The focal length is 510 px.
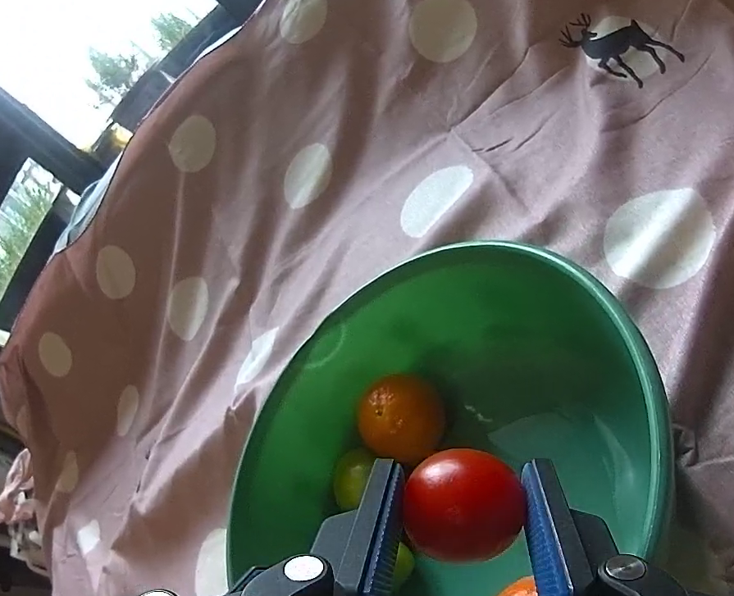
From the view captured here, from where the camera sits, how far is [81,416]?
26.47 inches

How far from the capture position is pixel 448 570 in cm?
21.3

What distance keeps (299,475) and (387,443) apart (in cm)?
5.4

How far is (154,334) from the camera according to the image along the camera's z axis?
59.7 cm

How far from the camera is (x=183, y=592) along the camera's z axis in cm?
35.7

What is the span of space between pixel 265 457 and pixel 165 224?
0.428m

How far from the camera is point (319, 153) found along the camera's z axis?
0.501m

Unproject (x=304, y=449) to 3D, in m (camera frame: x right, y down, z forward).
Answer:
(-0.035, 0.080, 0.263)

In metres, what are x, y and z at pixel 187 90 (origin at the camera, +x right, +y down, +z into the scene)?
(-0.233, -0.259, 0.572)

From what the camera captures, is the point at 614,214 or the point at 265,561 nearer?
the point at 265,561

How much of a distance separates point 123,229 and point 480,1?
49.6cm

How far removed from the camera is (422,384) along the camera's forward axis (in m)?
0.252

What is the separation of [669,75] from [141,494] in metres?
0.566

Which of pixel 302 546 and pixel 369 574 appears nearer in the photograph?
pixel 369 574

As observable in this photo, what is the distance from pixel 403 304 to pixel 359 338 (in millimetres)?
30

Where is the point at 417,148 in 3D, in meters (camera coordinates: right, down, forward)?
(0.042, -0.134, 0.440)

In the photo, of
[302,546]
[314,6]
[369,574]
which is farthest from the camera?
[314,6]

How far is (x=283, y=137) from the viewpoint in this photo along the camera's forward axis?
53.0cm

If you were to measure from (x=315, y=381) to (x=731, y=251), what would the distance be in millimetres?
219

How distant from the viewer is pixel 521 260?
0.616 feet

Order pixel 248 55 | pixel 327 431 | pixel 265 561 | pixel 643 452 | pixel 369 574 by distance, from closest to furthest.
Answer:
1. pixel 369 574
2. pixel 643 452
3. pixel 265 561
4. pixel 327 431
5. pixel 248 55

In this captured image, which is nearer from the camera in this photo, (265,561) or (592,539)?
(592,539)

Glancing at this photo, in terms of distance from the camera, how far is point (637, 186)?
0.862 feet
